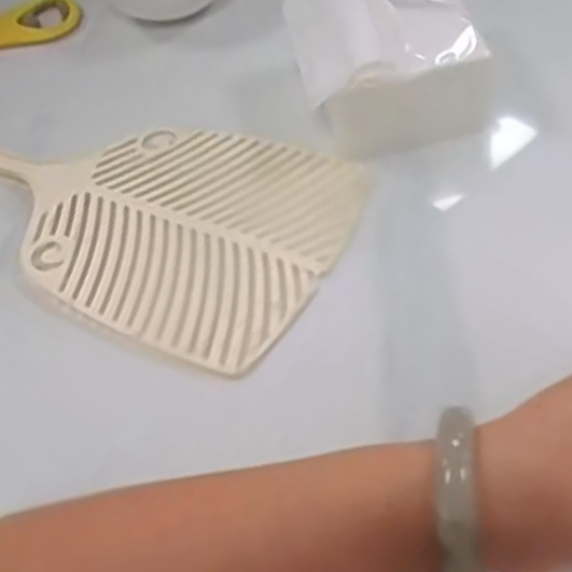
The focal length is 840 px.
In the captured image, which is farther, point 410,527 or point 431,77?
point 431,77

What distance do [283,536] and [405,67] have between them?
0.26 meters

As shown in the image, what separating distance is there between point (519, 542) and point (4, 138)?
52.3 cm

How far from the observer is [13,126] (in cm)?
64.4

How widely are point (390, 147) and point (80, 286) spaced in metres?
0.18

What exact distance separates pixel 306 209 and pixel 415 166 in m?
0.06

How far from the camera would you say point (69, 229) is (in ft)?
1.54

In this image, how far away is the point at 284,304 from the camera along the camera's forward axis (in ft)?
1.37

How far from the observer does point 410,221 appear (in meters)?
0.43

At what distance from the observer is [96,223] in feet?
1.55

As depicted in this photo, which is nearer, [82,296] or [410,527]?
[410,527]

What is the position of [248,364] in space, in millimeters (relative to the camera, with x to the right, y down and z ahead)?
(-17, 37, 402)

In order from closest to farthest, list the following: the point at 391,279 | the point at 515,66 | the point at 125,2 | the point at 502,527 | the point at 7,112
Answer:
1. the point at 502,527
2. the point at 391,279
3. the point at 515,66
4. the point at 125,2
5. the point at 7,112

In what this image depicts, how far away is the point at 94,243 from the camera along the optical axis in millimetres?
463

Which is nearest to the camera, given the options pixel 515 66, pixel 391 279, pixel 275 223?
pixel 391 279

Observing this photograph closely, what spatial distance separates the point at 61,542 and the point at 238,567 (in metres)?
0.06

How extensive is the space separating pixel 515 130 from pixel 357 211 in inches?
4.28

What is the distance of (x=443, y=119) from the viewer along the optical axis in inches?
17.84

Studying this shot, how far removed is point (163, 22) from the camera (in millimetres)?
588

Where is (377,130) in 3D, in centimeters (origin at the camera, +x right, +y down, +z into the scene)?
(5.1, -8.5, 45.9)

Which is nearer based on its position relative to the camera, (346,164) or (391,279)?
(391,279)

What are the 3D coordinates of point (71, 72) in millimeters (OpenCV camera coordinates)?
(-151, -152, 620)

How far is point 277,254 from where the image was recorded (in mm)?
437
